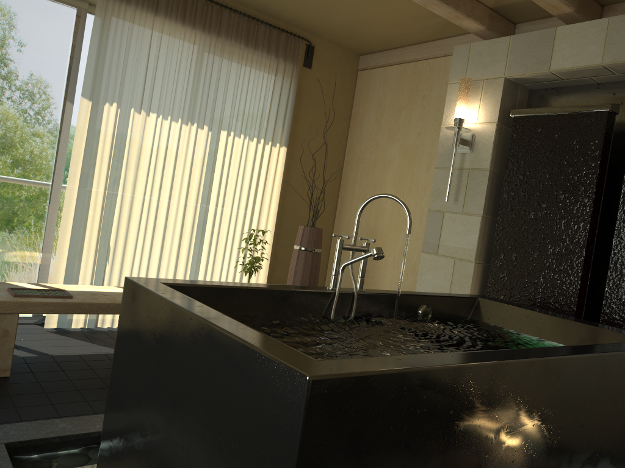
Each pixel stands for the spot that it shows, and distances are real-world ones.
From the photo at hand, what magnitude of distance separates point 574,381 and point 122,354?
148 centimetres

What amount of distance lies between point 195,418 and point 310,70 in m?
3.97

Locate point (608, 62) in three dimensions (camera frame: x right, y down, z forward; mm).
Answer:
(1661, -917, 3034)

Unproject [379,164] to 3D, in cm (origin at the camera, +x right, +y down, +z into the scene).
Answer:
(60, -55, 483)

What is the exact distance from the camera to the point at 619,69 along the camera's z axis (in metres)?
3.08

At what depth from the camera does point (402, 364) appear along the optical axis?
1254mm

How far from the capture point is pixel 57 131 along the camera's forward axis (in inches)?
150

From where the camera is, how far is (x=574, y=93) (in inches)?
137

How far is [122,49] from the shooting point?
12.6 ft

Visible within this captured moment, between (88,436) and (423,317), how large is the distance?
1609 mm

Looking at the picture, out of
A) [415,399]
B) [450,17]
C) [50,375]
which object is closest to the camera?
[415,399]

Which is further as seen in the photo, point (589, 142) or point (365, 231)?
point (365, 231)

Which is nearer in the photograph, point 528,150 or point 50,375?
point 50,375

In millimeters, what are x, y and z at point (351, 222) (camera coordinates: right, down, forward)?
(366, -34, 5038)

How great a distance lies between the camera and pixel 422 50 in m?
4.57

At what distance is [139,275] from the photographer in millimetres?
4062

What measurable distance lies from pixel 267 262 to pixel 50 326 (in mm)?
1788

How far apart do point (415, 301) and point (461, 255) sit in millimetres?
1091

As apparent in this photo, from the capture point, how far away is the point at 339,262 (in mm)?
2406

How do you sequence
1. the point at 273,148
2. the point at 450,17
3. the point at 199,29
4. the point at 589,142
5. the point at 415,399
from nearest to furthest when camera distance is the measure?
the point at 415,399, the point at 589,142, the point at 450,17, the point at 199,29, the point at 273,148

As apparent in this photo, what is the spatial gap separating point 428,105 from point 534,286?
1857 mm

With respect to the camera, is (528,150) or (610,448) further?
(528,150)

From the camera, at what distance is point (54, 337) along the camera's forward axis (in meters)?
3.59
